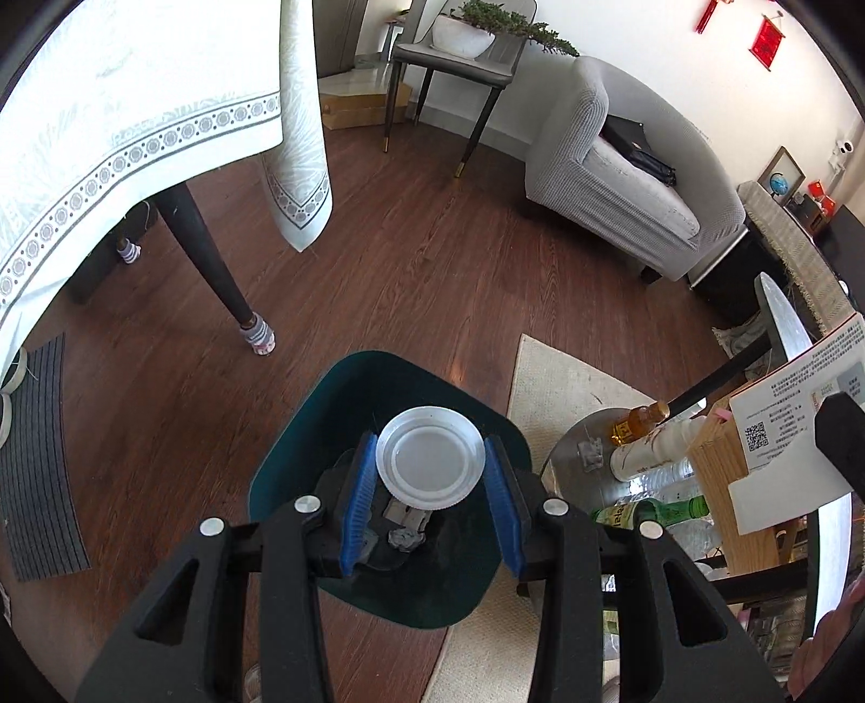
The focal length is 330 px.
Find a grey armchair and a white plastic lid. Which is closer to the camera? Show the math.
Grey armchair: at (622, 178), depth ≈ 74.7 cm
White plastic lid: at (430, 465), depth ≈ 12.0 cm
Comparison: 12.0 < 74.7
Closer: white plastic lid
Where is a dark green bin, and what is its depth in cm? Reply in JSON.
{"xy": [360, 397], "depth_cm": 38.9}
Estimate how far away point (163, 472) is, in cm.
41.7
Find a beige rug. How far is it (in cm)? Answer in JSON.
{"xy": [563, 389], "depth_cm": 71.9}
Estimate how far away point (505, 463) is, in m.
0.100
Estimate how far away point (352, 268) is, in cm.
74.3
